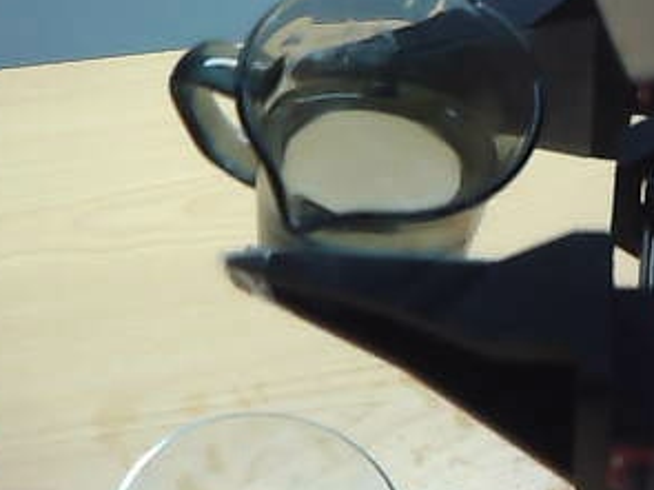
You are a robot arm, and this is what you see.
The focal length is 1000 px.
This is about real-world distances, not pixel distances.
What's the spatial distance between point (360,327) and point (156,295)? 365 mm
Which is the far one, point (570,300) or point (369,103)? point (369,103)
Give me the range from the camera to point (473,136). 206 mm
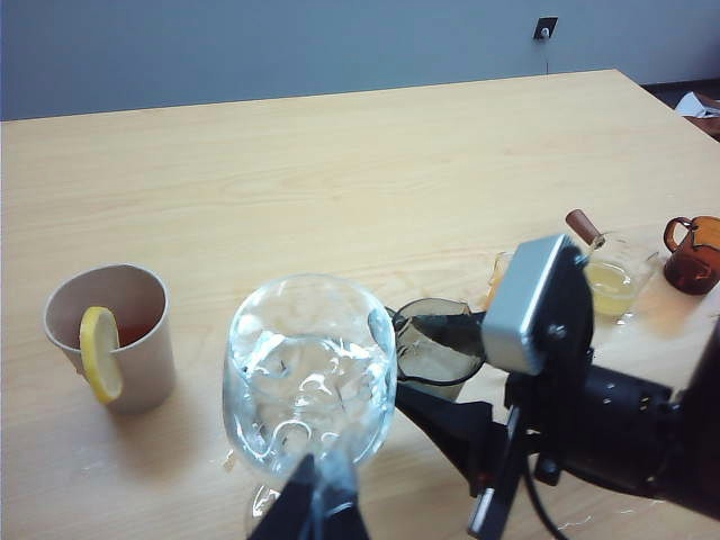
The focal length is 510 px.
What's the spatial distance between point (140,227) and point (597,162)? 571 mm
Which is the far one, point (597,162) or point (322,83)? point (322,83)
Give me the range from the camera to point (491,78). 2210 mm
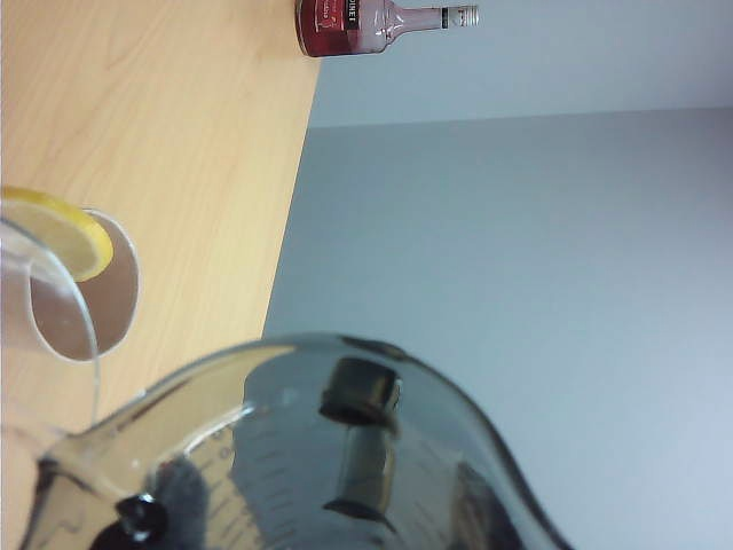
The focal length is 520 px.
What's the spatial distance between point (589,175) and point (68,132)? 1918 mm
Which is the far one, point (589,175) or point (91,38)? point (589,175)
Give me the range from the camera to point (441,56). 1999 mm
